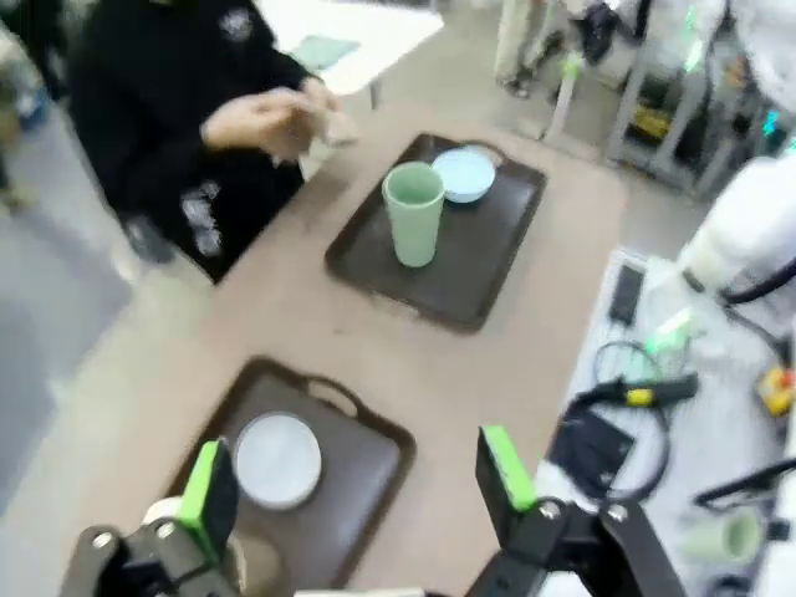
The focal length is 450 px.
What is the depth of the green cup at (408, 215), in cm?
67.5
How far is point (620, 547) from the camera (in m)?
0.077
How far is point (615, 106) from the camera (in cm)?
235.6
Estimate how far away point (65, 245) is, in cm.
199.8
